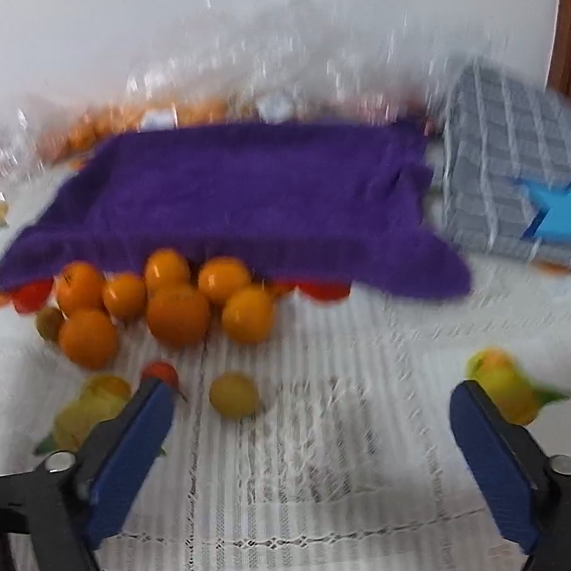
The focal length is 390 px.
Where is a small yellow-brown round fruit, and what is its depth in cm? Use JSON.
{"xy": [234, 396], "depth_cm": 19.8}
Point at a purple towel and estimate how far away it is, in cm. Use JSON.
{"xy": [314, 202], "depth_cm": 34.2}
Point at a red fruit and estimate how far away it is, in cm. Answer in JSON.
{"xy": [30, 296], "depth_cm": 26.9}
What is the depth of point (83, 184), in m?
0.34
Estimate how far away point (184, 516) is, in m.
0.16
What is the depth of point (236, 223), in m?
0.32
